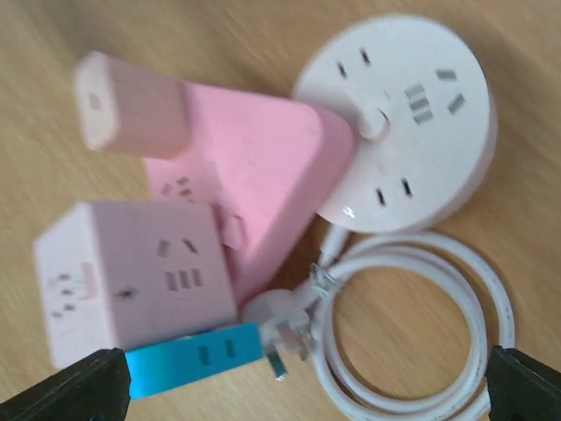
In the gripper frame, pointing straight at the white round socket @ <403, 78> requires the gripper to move up.
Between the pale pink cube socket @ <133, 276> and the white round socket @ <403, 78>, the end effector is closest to the pale pink cube socket.
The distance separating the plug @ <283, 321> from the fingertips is 10.1 cm.
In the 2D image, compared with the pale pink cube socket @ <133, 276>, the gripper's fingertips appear lower.
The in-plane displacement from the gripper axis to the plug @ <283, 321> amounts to 1.2 cm left and 5.3 cm down.
